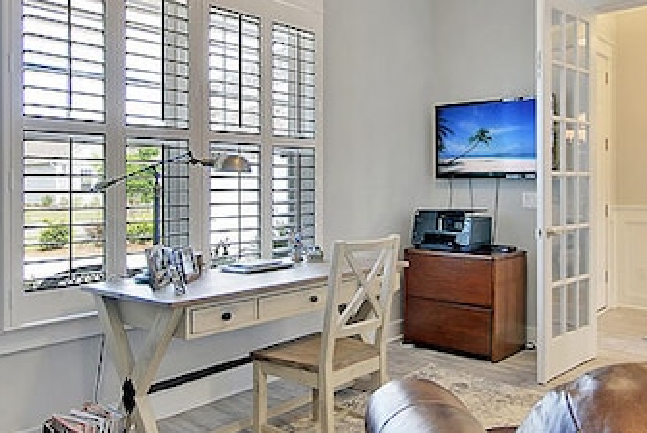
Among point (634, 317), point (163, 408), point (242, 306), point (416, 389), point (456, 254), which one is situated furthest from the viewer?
point (634, 317)

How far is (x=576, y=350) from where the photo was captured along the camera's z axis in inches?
149

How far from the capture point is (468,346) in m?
4.01

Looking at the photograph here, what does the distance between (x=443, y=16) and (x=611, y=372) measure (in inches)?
173

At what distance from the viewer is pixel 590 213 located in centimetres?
392

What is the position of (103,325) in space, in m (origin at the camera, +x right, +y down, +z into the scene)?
(-0.90, 0.44, 2.59)

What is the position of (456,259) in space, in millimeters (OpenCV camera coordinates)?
(901, 288, 4052)

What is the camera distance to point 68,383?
2753 millimetres

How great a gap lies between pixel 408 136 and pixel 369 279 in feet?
6.80

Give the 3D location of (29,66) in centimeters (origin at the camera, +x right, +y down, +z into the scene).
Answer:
(-119, -61, 254)

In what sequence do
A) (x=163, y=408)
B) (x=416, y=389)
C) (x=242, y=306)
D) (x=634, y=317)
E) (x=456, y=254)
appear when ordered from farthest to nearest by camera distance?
(x=634, y=317), (x=456, y=254), (x=163, y=408), (x=242, y=306), (x=416, y=389)

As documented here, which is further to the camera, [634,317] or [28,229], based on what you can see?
[634,317]

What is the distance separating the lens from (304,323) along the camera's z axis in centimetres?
382

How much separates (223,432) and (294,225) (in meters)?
1.34

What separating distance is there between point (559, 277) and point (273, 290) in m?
1.99

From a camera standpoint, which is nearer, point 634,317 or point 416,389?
point 416,389

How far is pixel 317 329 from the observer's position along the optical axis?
155 inches

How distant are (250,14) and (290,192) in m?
1.05

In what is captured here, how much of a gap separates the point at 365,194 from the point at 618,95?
2995 mm

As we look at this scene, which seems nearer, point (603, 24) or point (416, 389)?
point (416, 389)

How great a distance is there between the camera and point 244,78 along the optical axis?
11.1ft

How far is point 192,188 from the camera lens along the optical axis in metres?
3.14

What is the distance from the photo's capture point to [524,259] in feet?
13.8
